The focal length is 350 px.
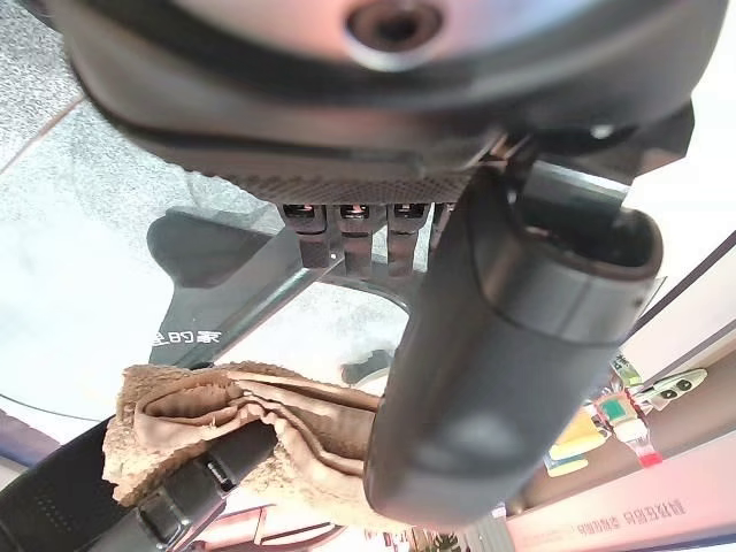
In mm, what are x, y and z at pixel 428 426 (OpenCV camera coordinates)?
(10, 29, 75)

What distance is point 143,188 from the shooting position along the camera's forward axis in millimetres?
632

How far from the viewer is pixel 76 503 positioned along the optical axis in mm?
193

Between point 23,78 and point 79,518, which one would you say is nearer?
point 79,518

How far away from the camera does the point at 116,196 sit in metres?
0.63

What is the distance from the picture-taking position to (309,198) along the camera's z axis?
0.09 metres

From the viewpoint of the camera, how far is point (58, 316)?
0.84 m

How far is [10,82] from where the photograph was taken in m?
0.50

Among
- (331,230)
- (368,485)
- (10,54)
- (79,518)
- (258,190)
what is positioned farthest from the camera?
(10,54)

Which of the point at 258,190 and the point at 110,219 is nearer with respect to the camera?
the point at 258,190

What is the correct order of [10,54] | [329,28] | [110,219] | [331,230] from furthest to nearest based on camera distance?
[110,219], [10,54], [331,230], [329,28]

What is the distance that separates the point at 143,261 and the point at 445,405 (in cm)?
87.2

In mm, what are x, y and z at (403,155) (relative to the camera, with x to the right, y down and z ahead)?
(3, -23, 58)

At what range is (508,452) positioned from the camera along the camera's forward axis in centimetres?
7.3

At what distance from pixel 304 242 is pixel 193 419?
0.338 feet

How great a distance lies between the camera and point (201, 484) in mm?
162

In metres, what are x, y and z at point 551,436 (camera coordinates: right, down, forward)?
(0.034, 0.029, 0.071)

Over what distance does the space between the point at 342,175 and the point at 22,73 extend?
0.73 meters

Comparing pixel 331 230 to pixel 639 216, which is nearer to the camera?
pixel 639 216

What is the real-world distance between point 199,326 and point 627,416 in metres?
0.65

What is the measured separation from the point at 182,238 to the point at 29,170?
0.25 metres

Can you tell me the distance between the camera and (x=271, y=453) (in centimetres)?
19.0

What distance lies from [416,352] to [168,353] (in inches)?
19.69
